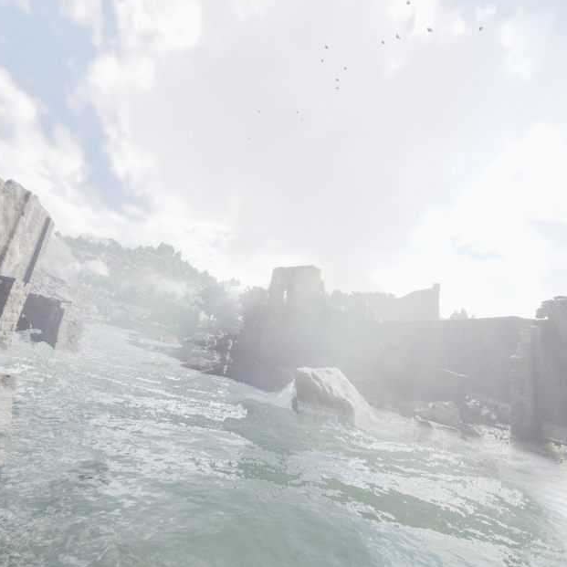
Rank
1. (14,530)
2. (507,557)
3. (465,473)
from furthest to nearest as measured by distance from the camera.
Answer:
(465,473) > (507,557) > (14,530)

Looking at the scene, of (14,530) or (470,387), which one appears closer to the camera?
(14,530)

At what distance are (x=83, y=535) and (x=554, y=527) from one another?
41.0ft

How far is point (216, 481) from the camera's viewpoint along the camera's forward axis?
8547mm

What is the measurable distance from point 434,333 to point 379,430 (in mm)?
19642

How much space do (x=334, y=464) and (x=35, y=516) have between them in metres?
9.85

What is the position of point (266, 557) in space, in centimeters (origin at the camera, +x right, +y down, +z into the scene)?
(-35, 554, 586)

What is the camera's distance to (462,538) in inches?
316

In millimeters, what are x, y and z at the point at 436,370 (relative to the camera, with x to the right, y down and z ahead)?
(10557, 6039, 20108)

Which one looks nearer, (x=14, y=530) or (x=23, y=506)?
(x=14, y=530)

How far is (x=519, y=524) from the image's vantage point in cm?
894

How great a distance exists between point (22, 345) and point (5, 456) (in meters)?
15.9

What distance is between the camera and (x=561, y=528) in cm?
872

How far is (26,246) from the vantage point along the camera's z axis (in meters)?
22.7

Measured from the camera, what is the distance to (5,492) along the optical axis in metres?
5.43

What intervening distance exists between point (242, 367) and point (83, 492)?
2504cm

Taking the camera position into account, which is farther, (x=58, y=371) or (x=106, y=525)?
(x=58, y=371)

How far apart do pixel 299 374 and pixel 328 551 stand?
8499 millimetres

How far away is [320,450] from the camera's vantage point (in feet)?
43.3

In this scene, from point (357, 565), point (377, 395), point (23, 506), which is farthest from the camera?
point (377, 395)

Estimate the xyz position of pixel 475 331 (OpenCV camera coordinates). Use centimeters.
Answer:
(1839, 474, 2805)

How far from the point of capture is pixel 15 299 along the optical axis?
620 inches

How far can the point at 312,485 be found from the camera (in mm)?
9844
